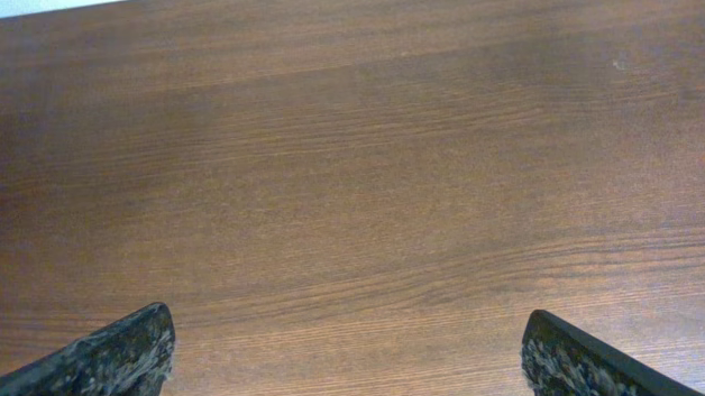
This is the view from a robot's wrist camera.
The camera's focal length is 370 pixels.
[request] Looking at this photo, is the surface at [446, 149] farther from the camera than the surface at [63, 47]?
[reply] No.
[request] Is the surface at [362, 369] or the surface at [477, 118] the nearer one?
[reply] The surface at [362, 369].
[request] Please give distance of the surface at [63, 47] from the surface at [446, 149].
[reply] 495 millimetres.
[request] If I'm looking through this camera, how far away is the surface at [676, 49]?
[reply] 403 millimetres.
